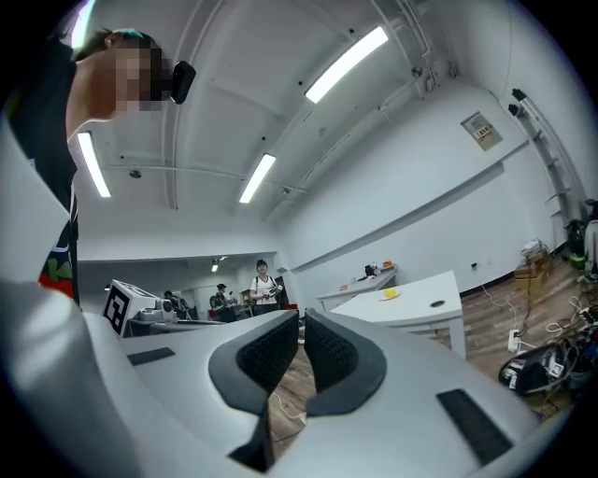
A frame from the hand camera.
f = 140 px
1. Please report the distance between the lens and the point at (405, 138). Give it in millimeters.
Around 1613 millimeters.
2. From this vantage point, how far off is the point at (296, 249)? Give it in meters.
Close to 3.714 meters.
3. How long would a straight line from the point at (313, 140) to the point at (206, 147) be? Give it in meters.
That's roughly 1.843 meters.
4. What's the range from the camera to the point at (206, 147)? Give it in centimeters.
Maybe 183.6 centimeters.
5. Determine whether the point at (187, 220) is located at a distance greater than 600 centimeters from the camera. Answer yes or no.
No.
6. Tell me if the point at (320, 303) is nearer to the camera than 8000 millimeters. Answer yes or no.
Yes.
